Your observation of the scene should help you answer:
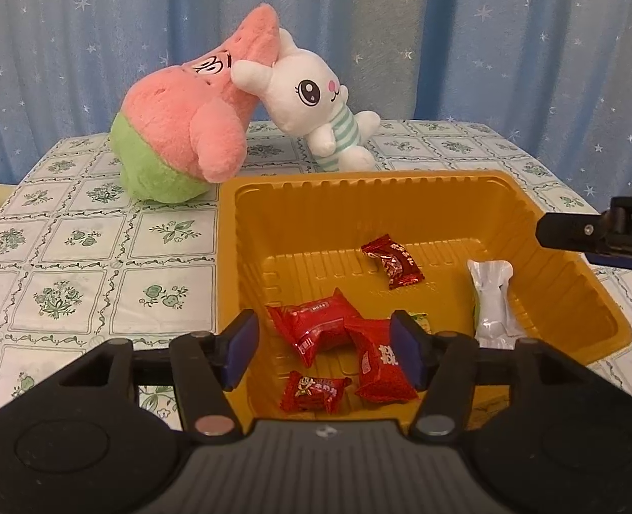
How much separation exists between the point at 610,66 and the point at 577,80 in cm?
9.7

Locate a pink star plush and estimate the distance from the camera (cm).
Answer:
(185, 129), 31.7 cm

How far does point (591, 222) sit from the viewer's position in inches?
5.81

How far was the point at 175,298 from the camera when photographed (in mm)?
285

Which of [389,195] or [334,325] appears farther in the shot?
[389,195]

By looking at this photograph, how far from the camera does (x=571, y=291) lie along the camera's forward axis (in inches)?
9.76

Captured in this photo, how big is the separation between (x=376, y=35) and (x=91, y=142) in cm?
49.7

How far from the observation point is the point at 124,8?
54.8cm

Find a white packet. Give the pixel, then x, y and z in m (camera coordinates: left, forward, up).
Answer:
(490, 295), at (-0.136, 0.273, -0.032)

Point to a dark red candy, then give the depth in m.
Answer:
(393, 261), 0.308 m

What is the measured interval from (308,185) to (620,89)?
0.786 meters

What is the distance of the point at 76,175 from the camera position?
1.384 ft

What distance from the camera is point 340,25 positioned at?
1.908 ft

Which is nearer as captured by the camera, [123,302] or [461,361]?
[461,361]

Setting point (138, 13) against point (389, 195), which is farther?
point (138, 13)

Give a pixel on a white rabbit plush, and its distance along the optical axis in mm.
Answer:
[311, 98], 367 mm

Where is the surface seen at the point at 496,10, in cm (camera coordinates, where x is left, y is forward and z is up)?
(-33.7, 53.2, 45.3)

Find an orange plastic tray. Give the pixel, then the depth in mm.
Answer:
(361, 182), 307 mm

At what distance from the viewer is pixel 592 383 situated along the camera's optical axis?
0.064 m

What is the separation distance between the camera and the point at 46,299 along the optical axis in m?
0.266

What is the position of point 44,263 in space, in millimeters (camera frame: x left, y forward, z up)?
(263, 297, -12)

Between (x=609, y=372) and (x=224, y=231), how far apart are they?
1.091 ft
